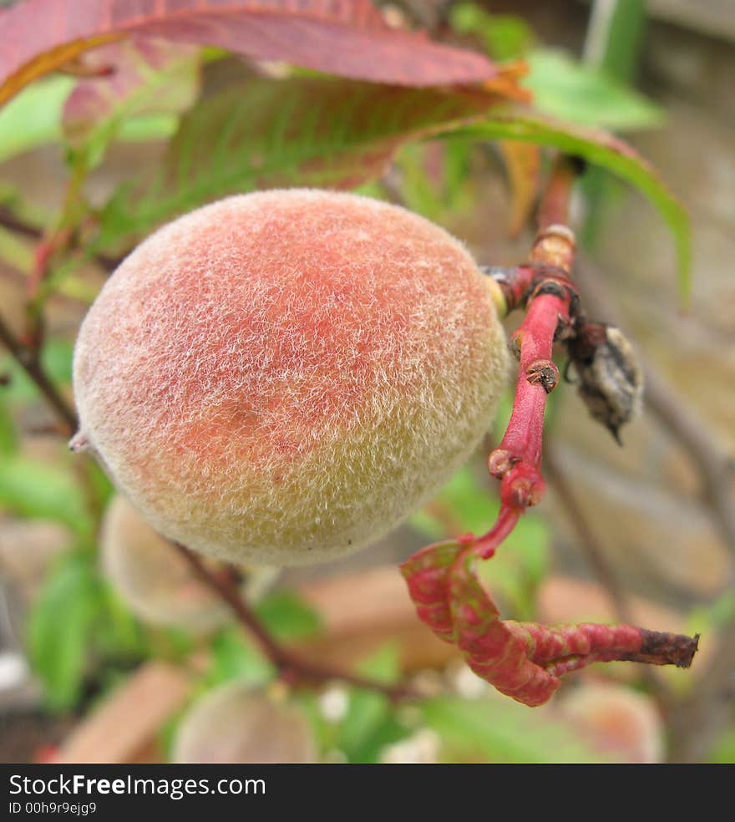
How much is the width of the peach at (288, 373) (mm)? around 37 millimetres
Tell me how far into the scene the reddish branch node at (522, 487) sits, measured from the camera. I need it in mm. around 100 millimetres
Need depth of the peach at (288, 373) from the camera. I need it in mm. around 116 millimetres
